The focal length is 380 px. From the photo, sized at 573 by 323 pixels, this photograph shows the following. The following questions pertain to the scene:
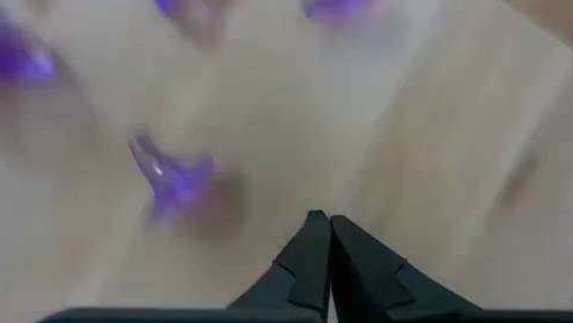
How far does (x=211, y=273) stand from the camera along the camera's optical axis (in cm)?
10.6

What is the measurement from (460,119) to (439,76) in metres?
0.01

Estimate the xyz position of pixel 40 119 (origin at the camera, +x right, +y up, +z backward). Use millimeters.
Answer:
(-62, 11, -97)

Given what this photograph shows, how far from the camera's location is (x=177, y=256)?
0.10 meters

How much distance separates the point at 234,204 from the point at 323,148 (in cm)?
2.9

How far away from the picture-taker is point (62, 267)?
0.332 feet

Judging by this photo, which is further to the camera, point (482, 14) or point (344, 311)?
point (482, 14)

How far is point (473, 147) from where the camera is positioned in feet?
0.36

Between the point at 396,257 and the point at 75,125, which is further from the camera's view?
the point at 75,125

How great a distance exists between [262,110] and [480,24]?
66mm

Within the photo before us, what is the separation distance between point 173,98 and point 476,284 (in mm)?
104

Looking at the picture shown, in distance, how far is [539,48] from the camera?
4.25 inches

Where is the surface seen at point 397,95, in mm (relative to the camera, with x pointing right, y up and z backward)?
(31, 18, -105)

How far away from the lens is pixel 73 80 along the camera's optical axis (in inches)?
3.80

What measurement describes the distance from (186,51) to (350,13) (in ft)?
0.14

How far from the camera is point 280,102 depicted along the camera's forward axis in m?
0.10

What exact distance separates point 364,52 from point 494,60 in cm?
3.9

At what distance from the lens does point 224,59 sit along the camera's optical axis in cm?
10.0

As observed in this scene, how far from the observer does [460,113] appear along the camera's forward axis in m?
0.11

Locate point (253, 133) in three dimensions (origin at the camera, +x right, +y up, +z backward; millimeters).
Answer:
(-9, 7, -103)

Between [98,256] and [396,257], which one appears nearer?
[396,257]
